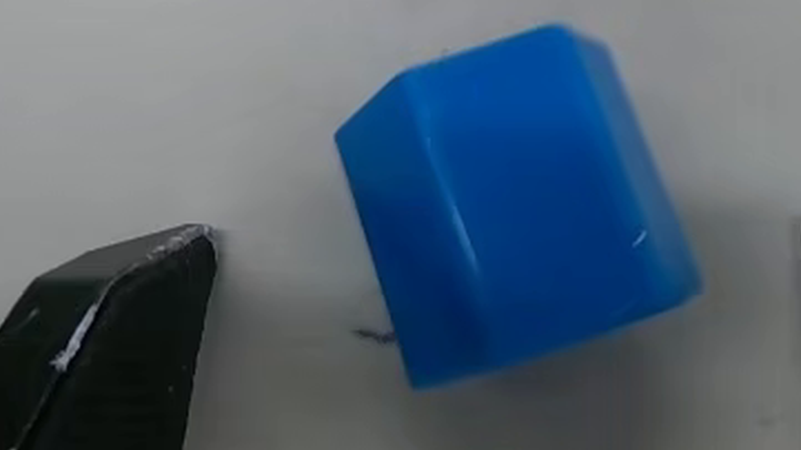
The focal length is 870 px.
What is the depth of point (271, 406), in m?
0.10
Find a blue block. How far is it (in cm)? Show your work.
Pixel: (515, 202)
Edge pixels: (462, 53), (561, 349)
Span in the image = √((561 − 462)² + (349 − 53)²) = 312 px
Real span ≈ 3.0 cm
Depth = focal length × real span / span in the image = 870 × 3.0 / 312 = 8.4 cm
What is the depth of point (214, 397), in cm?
9.7
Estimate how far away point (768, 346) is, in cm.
9.8
